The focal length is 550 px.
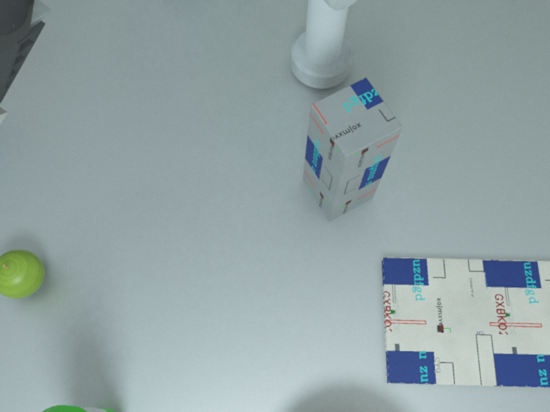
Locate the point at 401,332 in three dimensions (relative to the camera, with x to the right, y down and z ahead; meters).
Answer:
(0.152, 0.152, 0.668)

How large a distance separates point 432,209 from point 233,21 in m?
0.413

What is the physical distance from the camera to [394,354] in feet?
2.161

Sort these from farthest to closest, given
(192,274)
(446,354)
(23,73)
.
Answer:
(23,73) → (192,274) → (446,354)

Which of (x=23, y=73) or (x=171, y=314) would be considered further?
(x=23, y=73)

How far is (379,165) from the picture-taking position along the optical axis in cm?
63.4

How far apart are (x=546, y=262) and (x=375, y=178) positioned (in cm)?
24.6

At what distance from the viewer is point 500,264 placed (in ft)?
2.292

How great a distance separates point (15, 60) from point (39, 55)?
1.335ft

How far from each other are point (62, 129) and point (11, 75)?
31.9cm

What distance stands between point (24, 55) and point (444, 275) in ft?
1.723

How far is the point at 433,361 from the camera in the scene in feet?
2.151

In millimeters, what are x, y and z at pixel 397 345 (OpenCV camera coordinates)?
(147, 166, 663)

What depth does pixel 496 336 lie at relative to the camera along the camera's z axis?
2.185 ft

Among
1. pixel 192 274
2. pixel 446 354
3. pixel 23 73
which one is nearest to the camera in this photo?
pixel 446 354

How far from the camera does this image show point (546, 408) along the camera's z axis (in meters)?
0.646

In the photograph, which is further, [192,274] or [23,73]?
[23,73]

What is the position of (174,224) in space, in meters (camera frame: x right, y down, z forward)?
(-0.133, 0.025, 0.731)

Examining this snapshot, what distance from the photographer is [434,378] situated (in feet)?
2.128

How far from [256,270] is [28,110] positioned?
405 millimetres

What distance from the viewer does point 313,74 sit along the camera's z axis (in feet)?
2.551

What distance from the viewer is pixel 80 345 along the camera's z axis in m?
0.674

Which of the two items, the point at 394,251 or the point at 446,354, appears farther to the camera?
the point at 394,251
